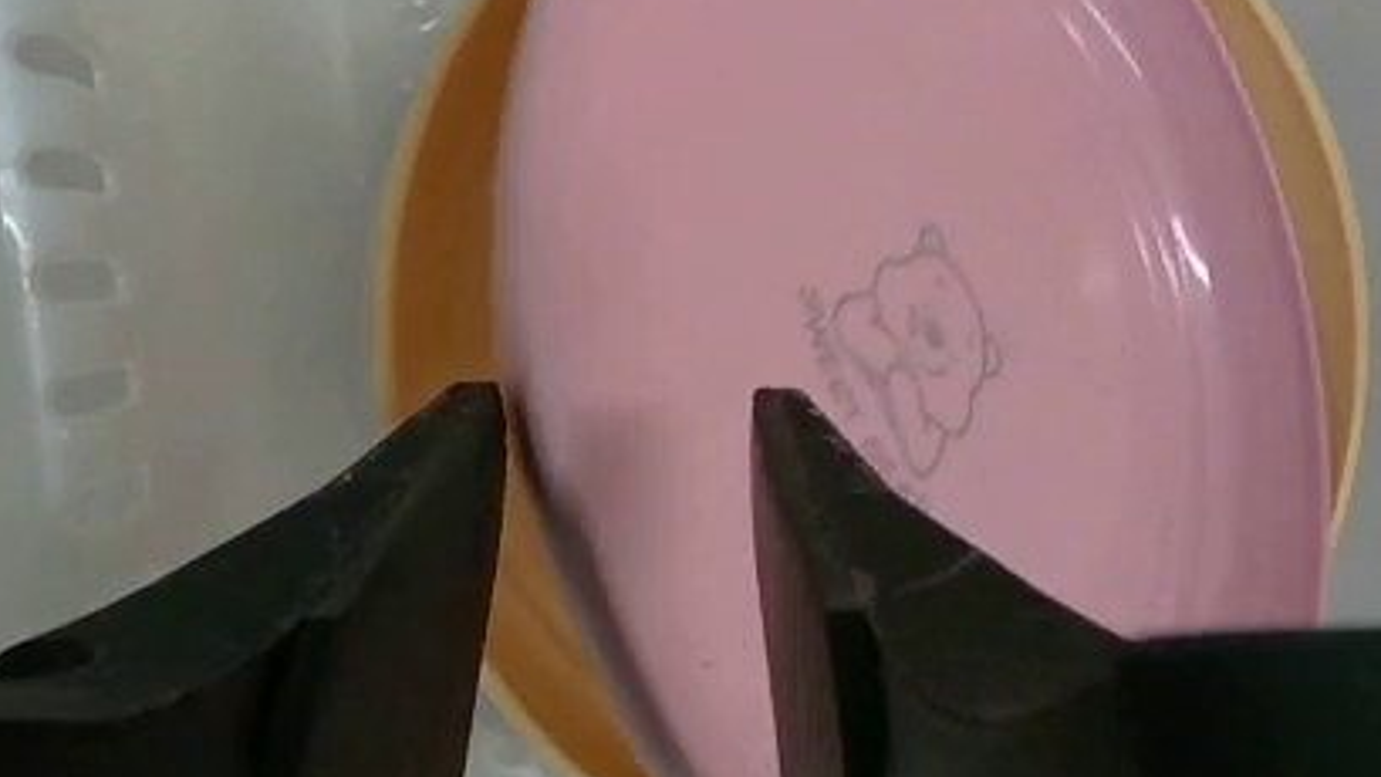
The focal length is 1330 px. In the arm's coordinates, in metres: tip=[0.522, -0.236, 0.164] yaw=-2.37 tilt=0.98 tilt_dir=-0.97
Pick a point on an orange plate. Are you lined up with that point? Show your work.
Orange plate: pixel (433, 285)
Spot straight below the gripper: (604, 405)
Error right in the image ≈ -0.020 m
Error up in the image ≈ 0.018 m
Image right, in the arm's axes = (cos(yaw), sin(yaw)) = (cos(-2.37), sin(-2.37)) = (-0.717, -0.697)
Image up, in the arm's axes = (-sin(yaw), cos(yaw)) = (0.697, -0.717)
Move = error right * image right + error up * image up = -0.020 * (-0.717, -0.697) + 0.018 * (0.697, -0.717) = (0.027, 0.001) m
New position = tip + move = (0.522, -0.236) + (0.027, 0.001) = (0.549, -0.235) m
Length of the move = sqrt(0.027^2 + 0.001^2) = 0.027 m
Lined up (within 0.02 m)? 0.027 >= 0.02, so no
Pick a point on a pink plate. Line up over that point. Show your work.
Pink plate: pixel (926, 184)
Spot straight below the gripper: (604, 405)
Error right in the image ≈ 0.062 m
Error up in the image ≈ 0.036 m
Image right, in the arm's axes = (cos(yaw), sin(yaw)) = (cos(-2.37), sin(-2.37)) = (-0.717, -0.697)
Image up, in the arm's axes = (-sin(yaw), cos(yaw)) = (0.697, -0.717)
Move = error right * image right + error up * image up = 0.062 * (-0.717, -0.697) + 0.036 * (0.697, -0.717) = (-0.019, -0.069) m
New position = tip + move = (0.522, -0.236) + (-0.019, -0.069) = (0.503, -0.305) m
Length of the move = sqrt((-0.019)^2 + (-0.069)^2) = 0.072 m
Lined up before moving (within 0.02 m)? 0.072 >= 0.02, so no
